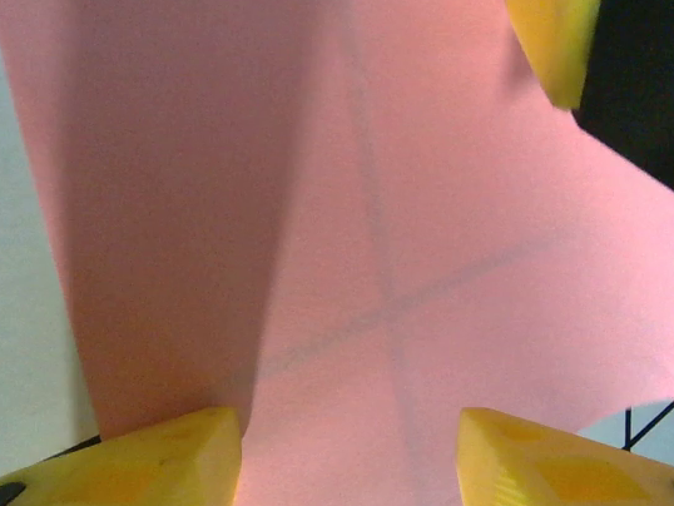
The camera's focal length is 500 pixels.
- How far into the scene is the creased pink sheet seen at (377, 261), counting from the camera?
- Estimated at 4.1 inches.
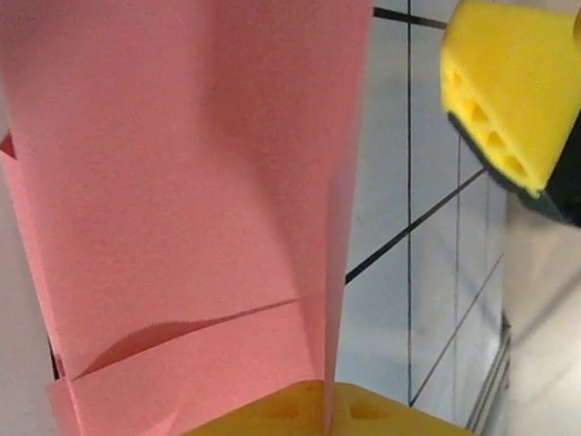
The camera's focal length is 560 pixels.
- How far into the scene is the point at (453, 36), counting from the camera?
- Estimated at 6.1 inches.
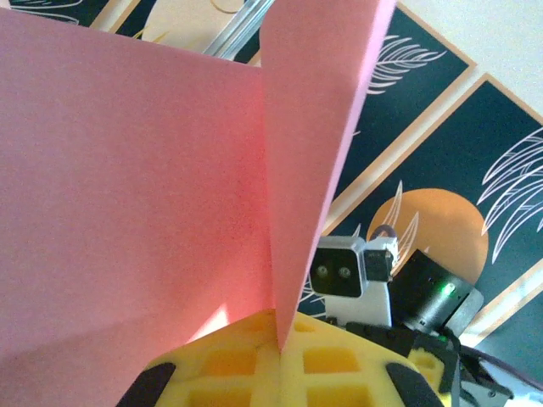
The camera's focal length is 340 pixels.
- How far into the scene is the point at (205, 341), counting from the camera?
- Estimated at 2.9 inches.
